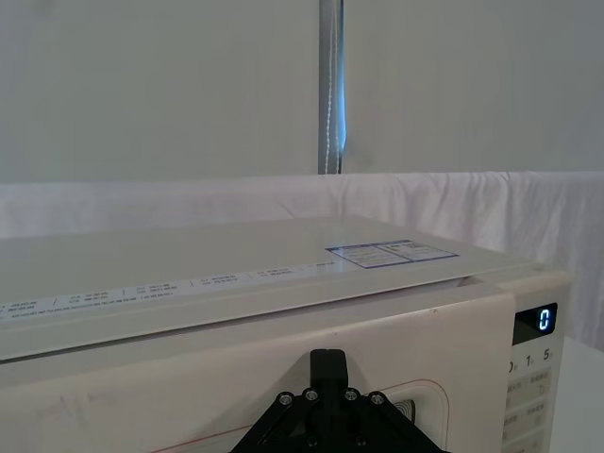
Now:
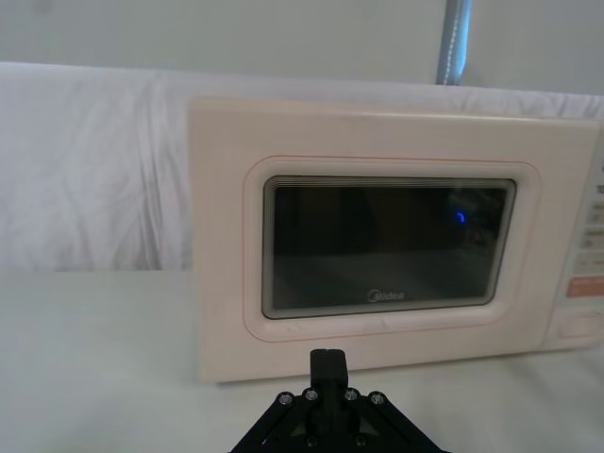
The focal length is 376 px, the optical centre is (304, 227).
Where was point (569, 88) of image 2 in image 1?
[448, 156]
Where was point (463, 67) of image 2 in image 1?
[345, 141]
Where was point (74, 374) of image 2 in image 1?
out of view
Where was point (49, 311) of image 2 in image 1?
out of view
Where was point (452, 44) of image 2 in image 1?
[330, 119]
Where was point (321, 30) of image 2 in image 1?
[179, 110]
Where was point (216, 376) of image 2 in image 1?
out of view
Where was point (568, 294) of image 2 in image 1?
out of view
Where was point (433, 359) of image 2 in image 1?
out of view
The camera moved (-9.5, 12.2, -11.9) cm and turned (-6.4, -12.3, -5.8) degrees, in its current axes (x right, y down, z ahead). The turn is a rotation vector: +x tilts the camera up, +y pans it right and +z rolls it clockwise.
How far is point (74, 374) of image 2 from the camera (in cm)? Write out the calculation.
In image 1: out of view, so can't triangulate
Estimated depth: about 36.2 cm
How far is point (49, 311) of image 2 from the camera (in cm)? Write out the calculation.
In image 1: out of view, so can't triangulate
Estimated depth: about 46.6 cm
